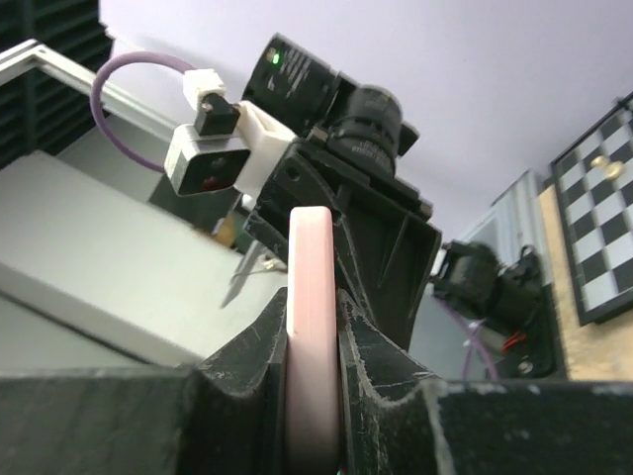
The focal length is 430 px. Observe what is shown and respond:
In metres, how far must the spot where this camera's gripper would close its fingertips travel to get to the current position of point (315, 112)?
0.193

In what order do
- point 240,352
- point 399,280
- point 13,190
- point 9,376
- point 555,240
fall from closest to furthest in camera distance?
point 9,376, point 240,352, point 399,280, point 555,240, point 13,190

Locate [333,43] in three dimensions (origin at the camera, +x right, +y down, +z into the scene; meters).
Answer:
(0.029, -0.331, 0.733)

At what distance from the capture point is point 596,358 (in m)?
0.454

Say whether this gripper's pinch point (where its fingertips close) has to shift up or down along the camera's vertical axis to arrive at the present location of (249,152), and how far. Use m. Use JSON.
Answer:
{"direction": "up", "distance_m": 0.079}

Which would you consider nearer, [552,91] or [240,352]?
[240,352]

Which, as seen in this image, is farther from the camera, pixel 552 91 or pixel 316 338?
pixel 552 91

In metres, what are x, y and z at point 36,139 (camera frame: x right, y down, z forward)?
(-2.083, -0.730, 3.174)

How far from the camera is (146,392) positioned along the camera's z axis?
33 mm

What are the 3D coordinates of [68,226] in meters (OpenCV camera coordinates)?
(-1.710, -0.078, 2.950)

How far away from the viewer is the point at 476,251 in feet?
1.784

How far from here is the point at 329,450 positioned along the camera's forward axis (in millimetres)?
90

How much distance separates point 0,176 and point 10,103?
530 millimetres

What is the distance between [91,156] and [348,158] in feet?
12.404

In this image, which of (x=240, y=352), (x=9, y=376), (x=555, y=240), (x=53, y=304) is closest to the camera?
(x=9, y=376)

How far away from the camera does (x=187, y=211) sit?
130.2 cm

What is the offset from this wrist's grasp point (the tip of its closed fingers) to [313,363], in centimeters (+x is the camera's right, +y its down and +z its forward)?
(0.0, 0.1, -5.0)

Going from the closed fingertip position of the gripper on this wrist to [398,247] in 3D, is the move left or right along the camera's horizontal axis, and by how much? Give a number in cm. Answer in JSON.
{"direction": "right", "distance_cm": 4.7}

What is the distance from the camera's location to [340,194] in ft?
0.769

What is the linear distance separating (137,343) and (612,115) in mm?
2831

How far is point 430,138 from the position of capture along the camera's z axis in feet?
2.540

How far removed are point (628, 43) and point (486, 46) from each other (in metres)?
0.181

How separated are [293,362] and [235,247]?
3301 mm

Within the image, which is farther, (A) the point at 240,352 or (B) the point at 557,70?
(B) the point at 557,70

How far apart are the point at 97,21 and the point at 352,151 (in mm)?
3508

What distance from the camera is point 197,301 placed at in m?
2.903

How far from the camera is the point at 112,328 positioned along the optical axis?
2.758 m
